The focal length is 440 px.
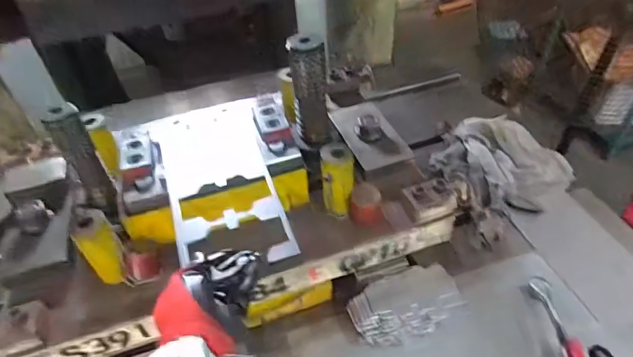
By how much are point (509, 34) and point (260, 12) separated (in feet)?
4.668

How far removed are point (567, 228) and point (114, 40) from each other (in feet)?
6.780

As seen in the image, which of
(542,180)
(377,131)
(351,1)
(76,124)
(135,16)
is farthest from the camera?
(135,16)

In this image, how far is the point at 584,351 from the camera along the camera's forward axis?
1.704ft

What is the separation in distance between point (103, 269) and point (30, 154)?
11.27 inches

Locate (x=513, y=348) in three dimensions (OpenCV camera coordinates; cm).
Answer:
(26.1, 22.6, 58.4)

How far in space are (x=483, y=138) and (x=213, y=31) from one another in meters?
1.761

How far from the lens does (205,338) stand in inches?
13.81

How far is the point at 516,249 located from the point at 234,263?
47.6cm

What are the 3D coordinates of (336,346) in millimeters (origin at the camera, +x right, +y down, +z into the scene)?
(28, 233, 612)

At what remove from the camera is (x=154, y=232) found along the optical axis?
53.5cm

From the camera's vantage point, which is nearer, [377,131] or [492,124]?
[377,131]

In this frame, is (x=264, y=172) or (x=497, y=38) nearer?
(x=264, y=172)

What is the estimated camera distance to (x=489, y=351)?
23.11 inches

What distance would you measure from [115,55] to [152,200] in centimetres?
186.0

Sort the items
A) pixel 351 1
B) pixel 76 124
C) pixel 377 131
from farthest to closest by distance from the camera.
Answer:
pixel 351 1
pixel 377 131
pixel 76 124

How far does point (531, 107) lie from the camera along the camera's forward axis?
8.414 feet

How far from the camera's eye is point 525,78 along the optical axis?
8.336 feet

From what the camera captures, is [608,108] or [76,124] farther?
[608,108]

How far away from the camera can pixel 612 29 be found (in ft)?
6.762

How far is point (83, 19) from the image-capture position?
1.964 meters

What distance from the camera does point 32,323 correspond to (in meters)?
0.480

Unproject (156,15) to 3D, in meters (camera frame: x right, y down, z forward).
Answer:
(-0.772, -0.786, 2.125)
